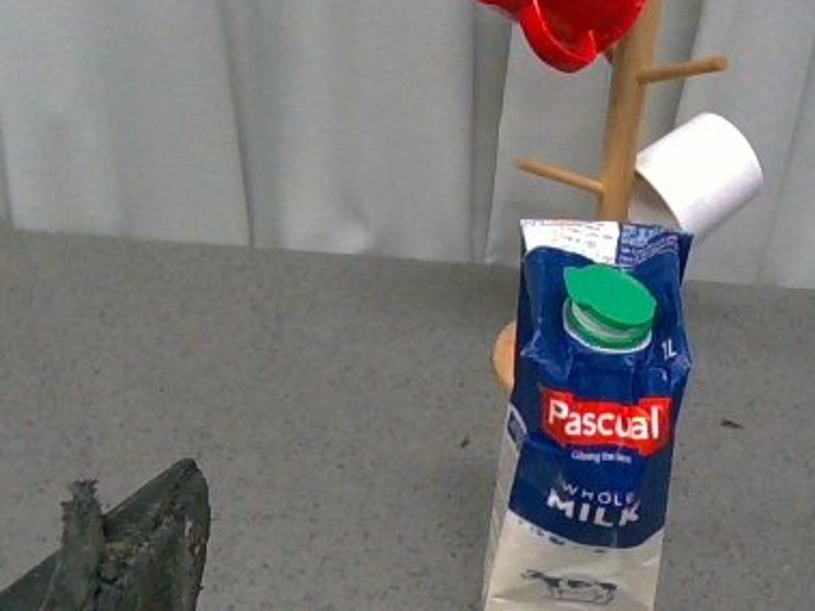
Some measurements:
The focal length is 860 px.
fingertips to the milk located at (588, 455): 20 centimeters
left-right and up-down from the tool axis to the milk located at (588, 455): right 3 centimeters, down 12 centimeters
